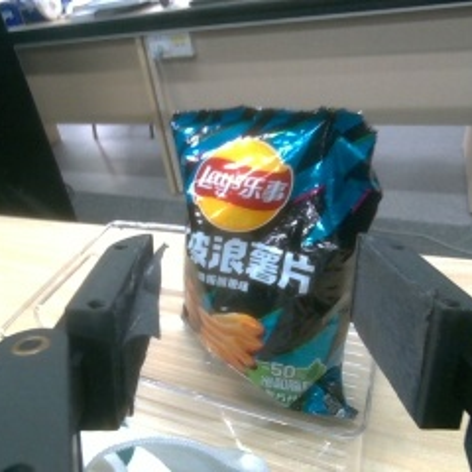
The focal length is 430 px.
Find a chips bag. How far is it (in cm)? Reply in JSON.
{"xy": [282, 183], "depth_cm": 25.1}
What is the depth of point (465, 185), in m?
1.669
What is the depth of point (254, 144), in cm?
25.9
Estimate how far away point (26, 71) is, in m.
1.778
